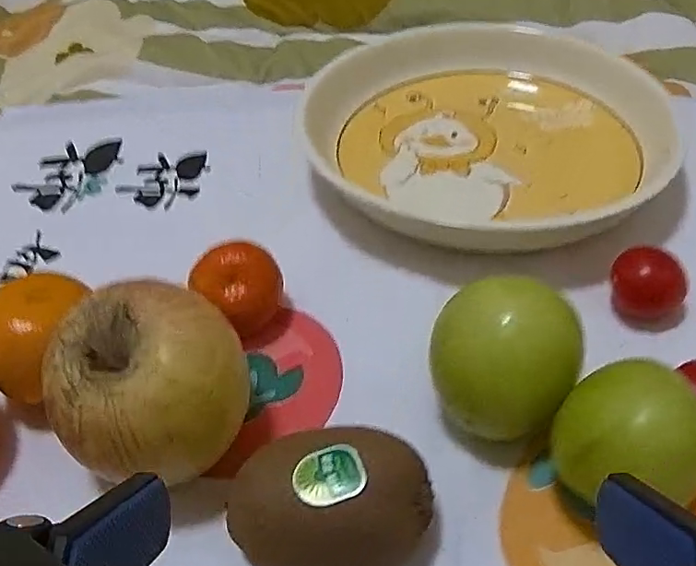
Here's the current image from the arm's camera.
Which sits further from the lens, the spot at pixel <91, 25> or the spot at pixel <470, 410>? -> The spot at pixel <91, 25>
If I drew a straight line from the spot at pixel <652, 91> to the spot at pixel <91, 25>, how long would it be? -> Around 35.1 inches
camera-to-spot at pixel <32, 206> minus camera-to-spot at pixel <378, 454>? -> Around 6.9 inches
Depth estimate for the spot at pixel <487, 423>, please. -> Around 8.6 inches
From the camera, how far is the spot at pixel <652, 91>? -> Around 13.3 inches
